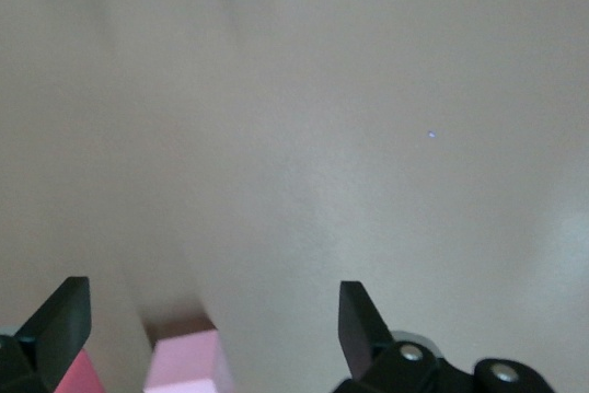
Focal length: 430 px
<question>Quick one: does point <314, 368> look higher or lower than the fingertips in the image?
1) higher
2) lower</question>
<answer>2) lower</answer>
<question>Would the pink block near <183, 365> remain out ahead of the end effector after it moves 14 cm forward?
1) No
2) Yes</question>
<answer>2) Yes</answer>
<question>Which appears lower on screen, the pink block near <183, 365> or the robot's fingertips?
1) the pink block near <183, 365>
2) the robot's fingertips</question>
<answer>1) the pink block near <183, 365></answer>
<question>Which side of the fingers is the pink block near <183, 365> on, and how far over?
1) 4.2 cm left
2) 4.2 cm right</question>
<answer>1) 4.2 cm left</answer>
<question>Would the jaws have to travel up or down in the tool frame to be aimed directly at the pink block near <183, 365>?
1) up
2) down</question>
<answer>2) down</answer>
